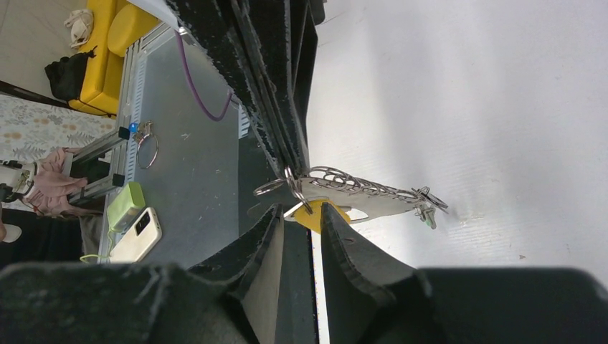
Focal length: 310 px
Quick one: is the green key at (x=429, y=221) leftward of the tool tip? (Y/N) N
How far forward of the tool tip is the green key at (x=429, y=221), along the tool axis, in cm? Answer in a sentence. Ignoring sideways offset, the green key at (x=429, y=221) is ahead of the fingertips along the tool axis by 9.6 centimetres.
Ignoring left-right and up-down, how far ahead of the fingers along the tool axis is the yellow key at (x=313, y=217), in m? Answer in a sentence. The forward offset of the yellow key at (x=313, y=217) from the gripper's fingertips along the gripper's axis is 0.012 metres.
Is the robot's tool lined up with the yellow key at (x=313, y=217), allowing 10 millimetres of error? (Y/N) N
